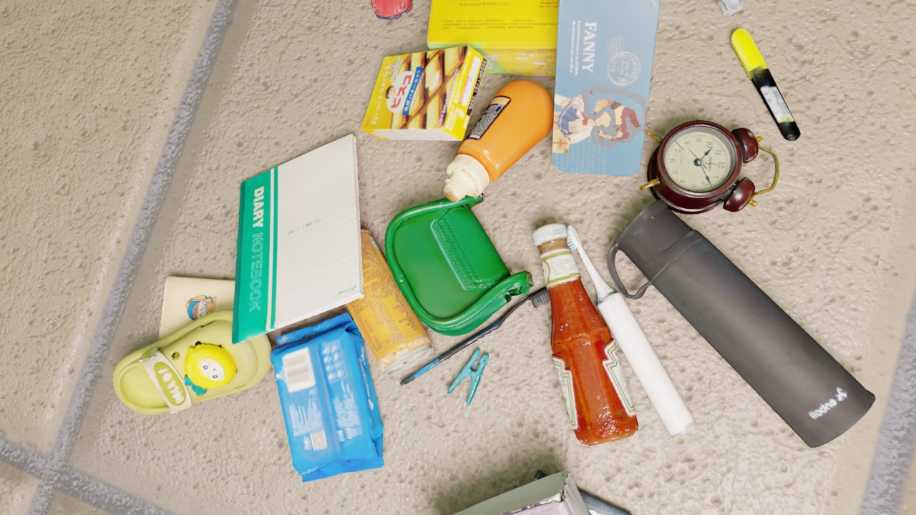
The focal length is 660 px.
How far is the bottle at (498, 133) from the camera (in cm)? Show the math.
Edge pixels: (539, 84), (455, 202)
Physical size across the view ≈ 14.1 cm
Size in pixels = sqrt((539 - 455)^2 + (202 - 84)^2) = 145 px
Depth = focal length * physical size / size in pixels = 660 * 14.1 / 145 = 64.2 cm
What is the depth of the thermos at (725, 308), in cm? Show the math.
Edge pixels: (621, 230), (856, 423)
Physical size across the view ≈ 27.4 cm
Size in pixels = sqrt((856 - 621)^2 + (423 - 230)^2) = 304 px
Depth = focal length * physical size / size in pixels = 660 * 27.4 / 304 = 59.5 cm
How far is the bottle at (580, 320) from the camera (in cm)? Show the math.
Edge pixels: (545, 224), (608, 442)
Physical size across the view ≈ 21.3 cm
Size in pixels = sqrt((608 - 545)^2 + (442 - 224)^2) = 227 px
Depth = focal length * physical size / size in pixels = 660 * 21.3 / 227 = 61.9 cm
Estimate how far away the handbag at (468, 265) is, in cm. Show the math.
Edge pixels: (406, 209), (480, 325)
Physical size across the view ≈ 13.7 cm
Size in pixels = sqrt((480 - 406)^2 + (325 - 209)^2) = 138 px
Depth = focal length * physical size / size in pixels = 660 * 13.7 / 138 = 65.5 cm
